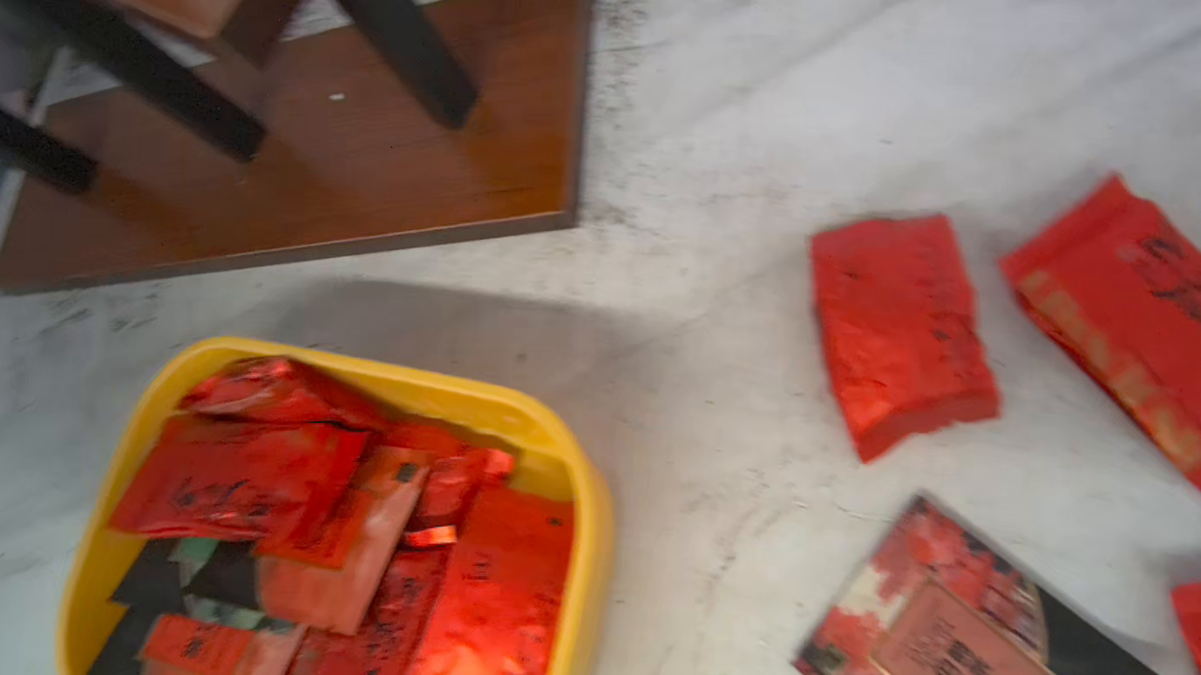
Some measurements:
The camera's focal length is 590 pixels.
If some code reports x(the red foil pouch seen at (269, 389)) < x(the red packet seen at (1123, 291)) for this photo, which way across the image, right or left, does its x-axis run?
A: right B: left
A
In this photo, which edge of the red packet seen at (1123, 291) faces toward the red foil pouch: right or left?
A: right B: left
B
